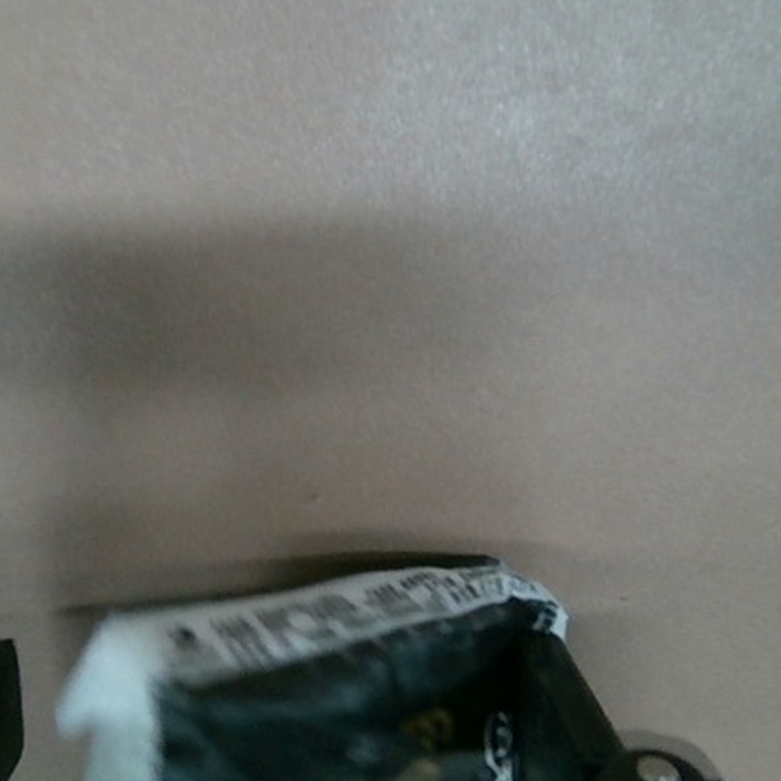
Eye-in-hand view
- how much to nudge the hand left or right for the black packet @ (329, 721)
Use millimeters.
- Looks like 11 mm to the right.
